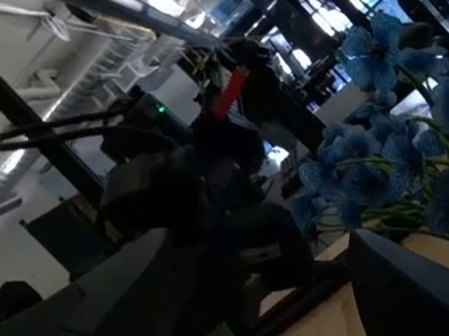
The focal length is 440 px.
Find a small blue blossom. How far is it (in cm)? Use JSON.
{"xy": [368, 56], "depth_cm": 21.4}
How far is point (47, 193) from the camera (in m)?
4.929
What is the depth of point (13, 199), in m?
4.850
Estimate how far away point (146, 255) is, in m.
0.087
